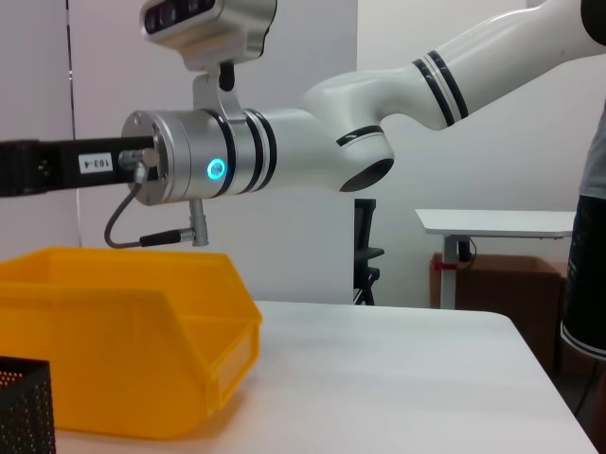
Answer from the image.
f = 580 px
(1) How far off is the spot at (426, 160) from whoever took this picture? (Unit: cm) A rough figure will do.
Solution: ~262 centimeters.
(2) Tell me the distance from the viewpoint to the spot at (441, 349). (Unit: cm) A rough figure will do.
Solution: ~61 centimeters.
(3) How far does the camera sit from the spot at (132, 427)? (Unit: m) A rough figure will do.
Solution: ~0.43 meters.
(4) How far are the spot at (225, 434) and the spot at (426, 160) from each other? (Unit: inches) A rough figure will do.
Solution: ~91 inches.
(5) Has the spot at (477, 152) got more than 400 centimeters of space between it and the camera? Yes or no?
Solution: No.
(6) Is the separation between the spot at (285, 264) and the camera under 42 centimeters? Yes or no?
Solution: No.
